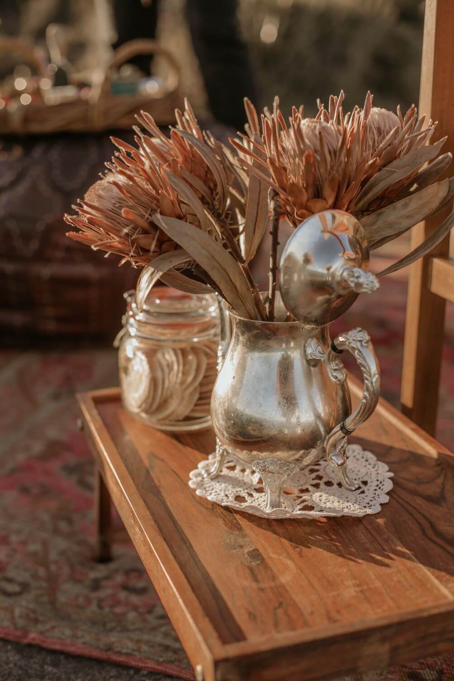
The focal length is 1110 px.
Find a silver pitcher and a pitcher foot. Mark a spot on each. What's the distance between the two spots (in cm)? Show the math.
Silver pitcher: at (298, 362), depth ~ 89.1 cm
Pitcher foot: at (274, 479), depth ~ 91.7 cm
Gap across the image ~ 9.9 cm
Depth gap = 91.7 - 89.1 = 2.6 cm
Straight-line distance = sqrt(gap across the image**2 + depth gap**2) = sqrt(9.9**2 + 2.6**2) = 10.2 cm
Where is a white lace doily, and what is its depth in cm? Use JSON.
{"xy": [299, 487], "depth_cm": 96.7}
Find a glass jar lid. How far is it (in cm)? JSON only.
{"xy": [172, 315], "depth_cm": 108.7}
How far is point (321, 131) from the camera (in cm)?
82.6
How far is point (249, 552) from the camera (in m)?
0.876
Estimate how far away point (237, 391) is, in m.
0.903
